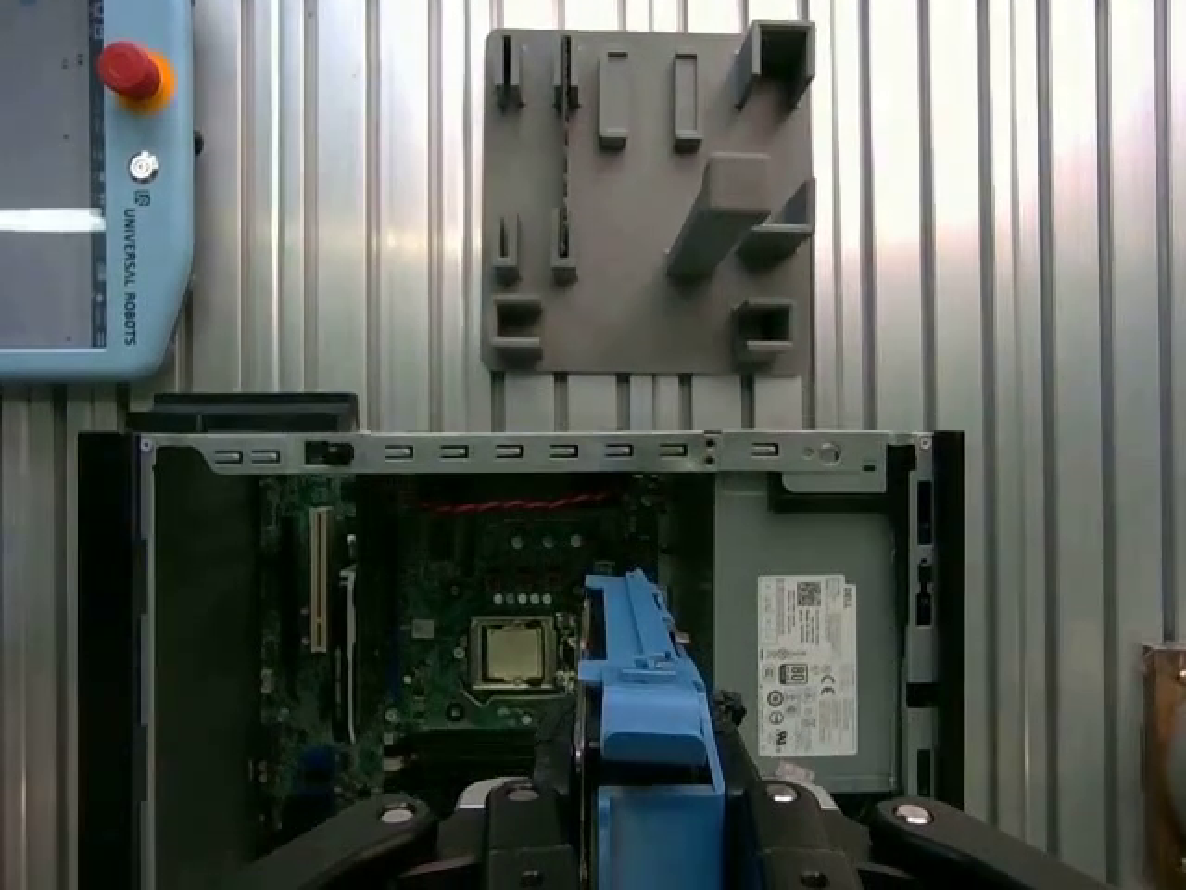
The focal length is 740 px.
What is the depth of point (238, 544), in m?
0.42
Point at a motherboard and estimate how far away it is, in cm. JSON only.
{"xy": [510, 640], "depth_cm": 44.5}
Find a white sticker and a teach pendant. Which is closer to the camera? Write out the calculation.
White sticker: at (807, 657), depth ≈ 31.2 cm
Teach pendant: at (93, 186), depth ≈ 42.7 cm
Depths: 31.2 < 42.7
Closer: white sticker
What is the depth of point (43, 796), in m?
0.46
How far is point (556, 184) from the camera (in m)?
0.46
